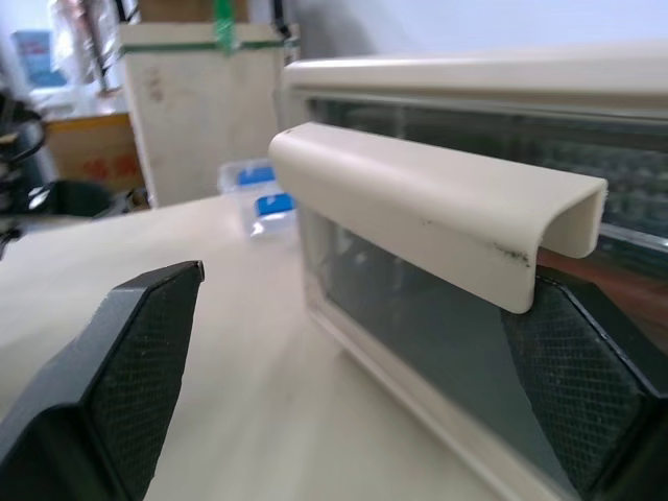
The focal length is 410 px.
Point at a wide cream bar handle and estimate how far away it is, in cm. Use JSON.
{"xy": [439, 208], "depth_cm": 9.6}
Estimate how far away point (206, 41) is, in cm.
85.5
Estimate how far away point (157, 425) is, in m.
0.072
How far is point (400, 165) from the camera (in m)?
0.118
